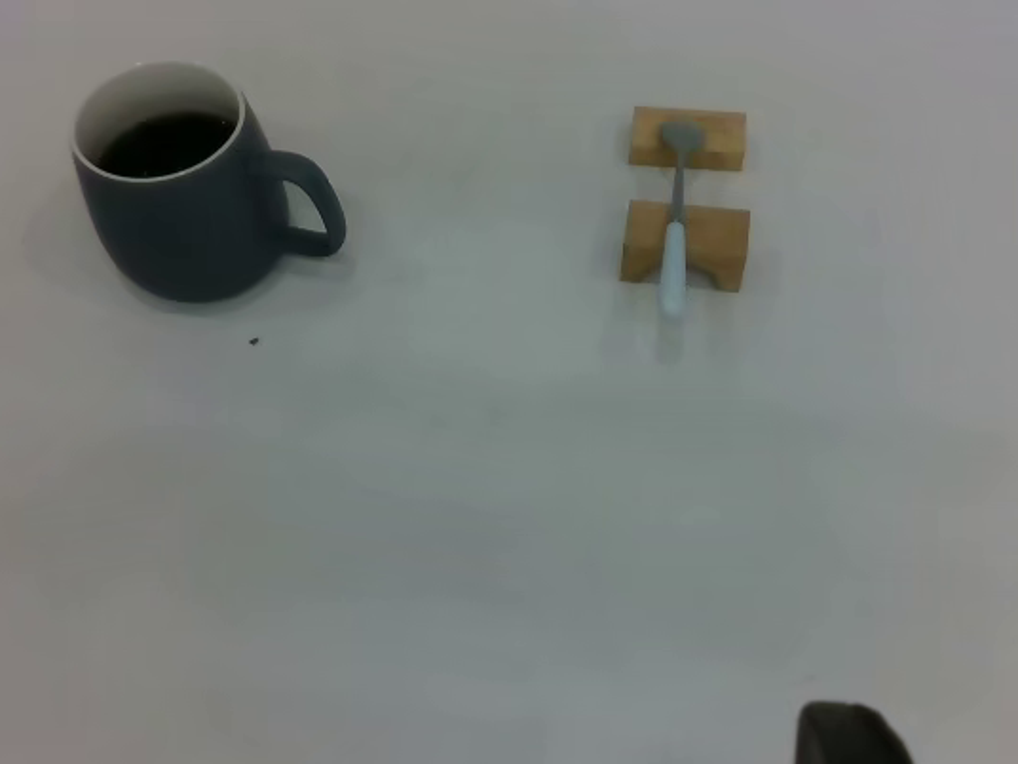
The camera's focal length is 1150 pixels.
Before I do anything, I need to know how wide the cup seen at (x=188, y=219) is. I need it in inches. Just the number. 3.6
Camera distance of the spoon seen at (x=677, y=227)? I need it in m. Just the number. 0.548
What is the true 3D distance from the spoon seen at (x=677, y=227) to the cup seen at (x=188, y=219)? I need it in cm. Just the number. 22.7
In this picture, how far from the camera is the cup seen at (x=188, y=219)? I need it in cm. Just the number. 53.5
